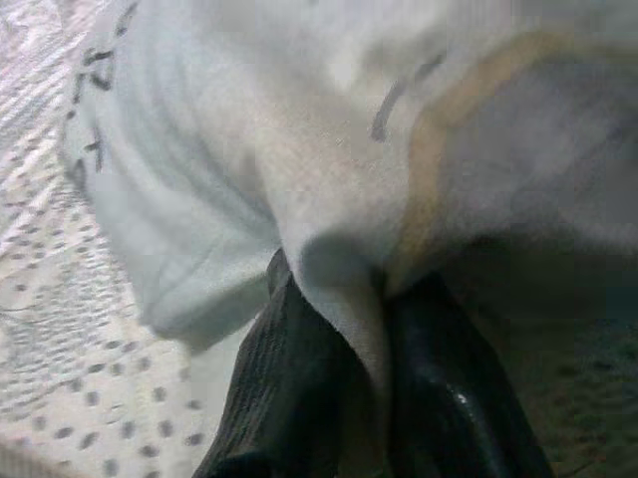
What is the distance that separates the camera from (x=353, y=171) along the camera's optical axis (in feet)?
0.20

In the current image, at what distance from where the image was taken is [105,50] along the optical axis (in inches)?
5.89

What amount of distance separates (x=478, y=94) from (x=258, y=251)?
6.0 centimetres

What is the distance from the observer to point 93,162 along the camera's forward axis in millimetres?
159

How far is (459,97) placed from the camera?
6.2cm

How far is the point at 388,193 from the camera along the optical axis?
5.7 cm

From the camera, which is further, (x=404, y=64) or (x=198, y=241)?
(x=198, y=241)

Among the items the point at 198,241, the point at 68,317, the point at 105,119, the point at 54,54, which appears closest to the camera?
the point at 198,241

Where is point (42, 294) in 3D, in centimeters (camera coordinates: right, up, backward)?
(-17.4, -3.9, -25.7)

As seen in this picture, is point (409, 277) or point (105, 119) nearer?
point (409, 277)

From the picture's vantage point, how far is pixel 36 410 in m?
0.21

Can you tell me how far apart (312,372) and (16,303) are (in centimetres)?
27.7

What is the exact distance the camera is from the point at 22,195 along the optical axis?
0.32 m

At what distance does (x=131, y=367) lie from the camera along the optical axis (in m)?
0.21

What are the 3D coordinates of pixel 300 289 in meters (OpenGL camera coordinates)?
(-0.003, -0.008, -0.060)

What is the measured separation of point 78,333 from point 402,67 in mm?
243

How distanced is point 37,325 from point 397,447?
0.842ft

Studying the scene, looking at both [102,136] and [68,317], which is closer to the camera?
[102,136]

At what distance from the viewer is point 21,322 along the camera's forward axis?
0.809 ft

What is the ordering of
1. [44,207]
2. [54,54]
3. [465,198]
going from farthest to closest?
[54,54]
[44,207]
[465,198]

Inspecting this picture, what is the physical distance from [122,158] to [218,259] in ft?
0.20

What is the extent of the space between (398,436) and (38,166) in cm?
38.2

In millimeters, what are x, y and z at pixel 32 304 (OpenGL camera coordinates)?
(-178, -44, -253)
